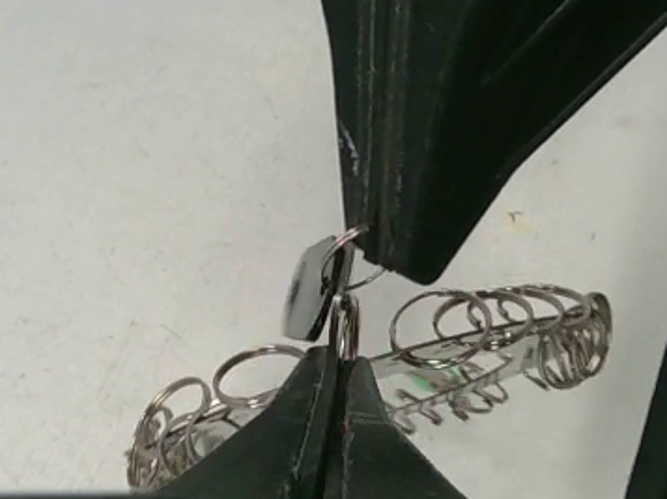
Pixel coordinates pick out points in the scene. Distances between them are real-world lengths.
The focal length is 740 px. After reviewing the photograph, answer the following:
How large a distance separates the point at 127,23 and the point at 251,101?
0.473ft

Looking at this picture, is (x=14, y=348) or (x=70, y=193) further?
(x=70, y=193)

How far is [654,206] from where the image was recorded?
443 mm

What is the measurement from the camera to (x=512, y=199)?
46.5cm

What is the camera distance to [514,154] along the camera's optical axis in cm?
12.9

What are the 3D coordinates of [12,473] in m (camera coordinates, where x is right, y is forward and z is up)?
(-0.199, 0.454, -0.139)

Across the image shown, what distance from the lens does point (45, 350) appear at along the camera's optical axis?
0.488 m

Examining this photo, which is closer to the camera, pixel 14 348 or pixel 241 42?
pixel 14 348

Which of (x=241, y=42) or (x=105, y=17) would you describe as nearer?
(x=241, y=42)

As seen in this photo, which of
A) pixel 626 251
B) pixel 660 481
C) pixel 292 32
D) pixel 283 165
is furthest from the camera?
pixel 292 32

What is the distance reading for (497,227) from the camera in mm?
458

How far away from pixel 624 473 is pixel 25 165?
466 mm

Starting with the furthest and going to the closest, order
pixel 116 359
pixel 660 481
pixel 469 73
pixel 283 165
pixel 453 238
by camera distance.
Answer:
pixel 283 165 > pixel 116 359 > pixel 660 481 > pixel 453 238 > pixel 469 73

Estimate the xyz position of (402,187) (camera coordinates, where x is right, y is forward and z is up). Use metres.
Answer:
(0.012, 0.125, 0.010)

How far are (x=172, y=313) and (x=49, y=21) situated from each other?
0.306 metres

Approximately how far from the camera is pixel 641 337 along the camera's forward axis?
0.409 m

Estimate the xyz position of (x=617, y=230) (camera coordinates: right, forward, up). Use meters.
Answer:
(0.173, 0.441, 0.011)

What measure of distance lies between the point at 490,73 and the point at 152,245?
42.0 cm

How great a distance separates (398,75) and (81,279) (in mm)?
436

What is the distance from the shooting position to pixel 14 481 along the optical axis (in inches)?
17.80

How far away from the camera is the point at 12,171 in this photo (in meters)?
0.564

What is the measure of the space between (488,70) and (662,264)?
0.357 meters

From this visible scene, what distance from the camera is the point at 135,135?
1.816ft
